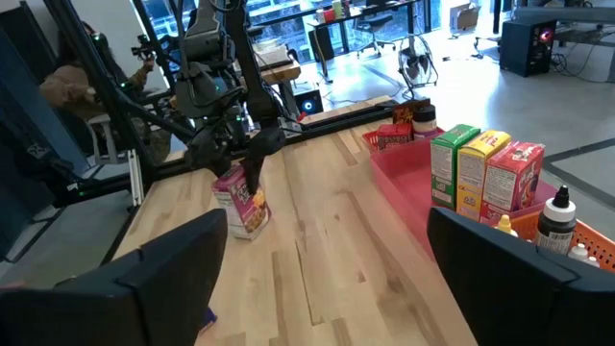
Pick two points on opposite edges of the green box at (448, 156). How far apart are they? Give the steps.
Physical size ~ 13.4 cm
Endpoints: (434, 201), (459, 124)
Apparent size = sqrt((459 - 434)**2 + (201 - 124)**2) = 81 px
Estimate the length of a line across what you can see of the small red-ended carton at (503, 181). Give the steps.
Physical size ~ 7.1 cm
Endpoints: (486, 179), (536, 186)
Apparent size = sqrt((536 - 486)**2 + (186 - 179)**2) = 50 px
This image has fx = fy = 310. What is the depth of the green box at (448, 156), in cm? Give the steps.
Distance from the camera = focal length * physical size / apparent size = 310 * 13.4 / 81 = 51.3 cm
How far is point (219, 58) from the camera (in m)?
0.485
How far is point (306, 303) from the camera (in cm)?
43.0
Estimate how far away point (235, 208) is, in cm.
52.9
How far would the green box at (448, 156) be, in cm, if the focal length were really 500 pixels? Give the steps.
Distance from the camera = focal length * physical size / apparent size = 500 * 13.4 / 81 = 82.7 cm
